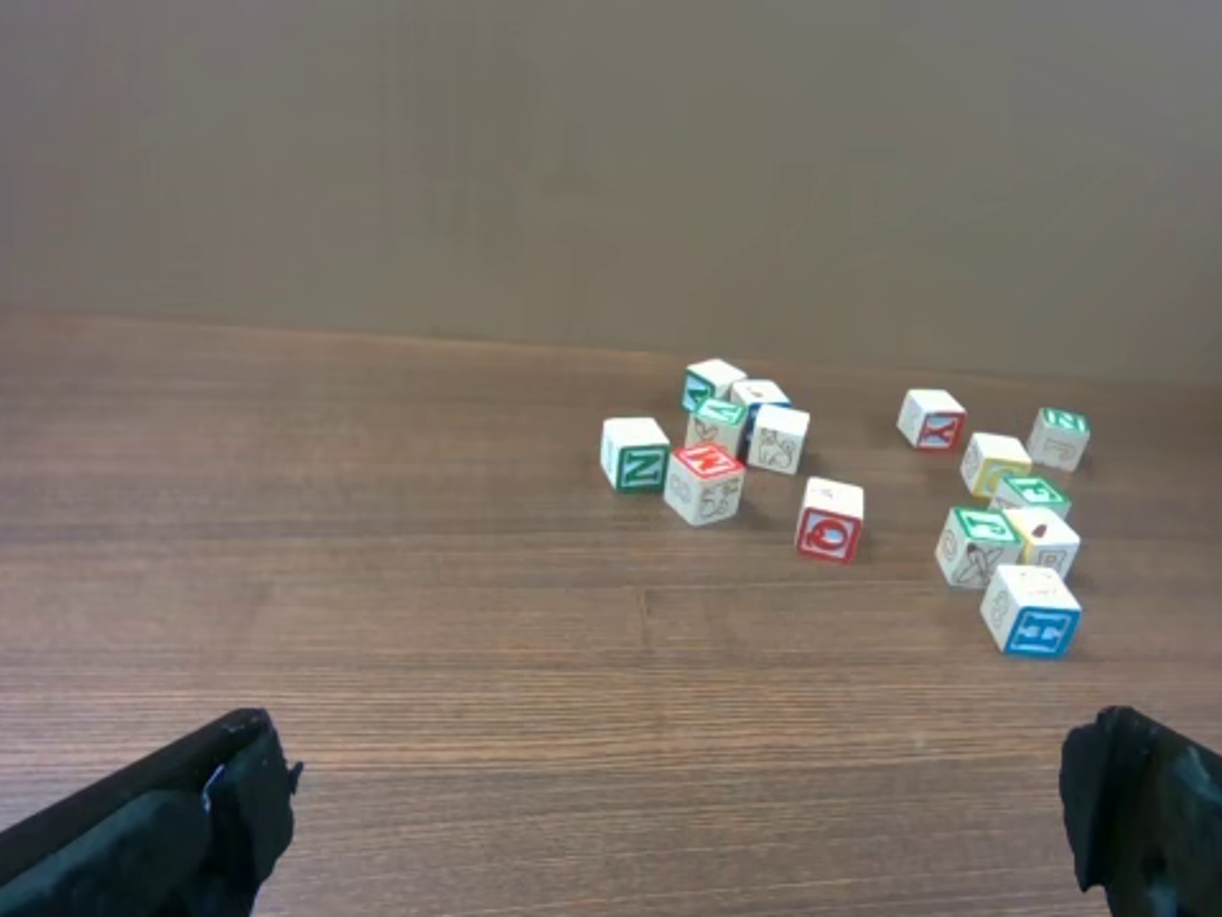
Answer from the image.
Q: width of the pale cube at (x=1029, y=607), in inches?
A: Just about 1.7 inches.
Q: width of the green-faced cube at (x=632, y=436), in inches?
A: Just about 1.4 inches.
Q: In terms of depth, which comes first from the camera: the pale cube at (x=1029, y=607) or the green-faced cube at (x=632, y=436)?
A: The pale cube, I think.
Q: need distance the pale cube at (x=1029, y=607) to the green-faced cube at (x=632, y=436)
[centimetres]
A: Roughly 21.5 centimetres in a straight line.
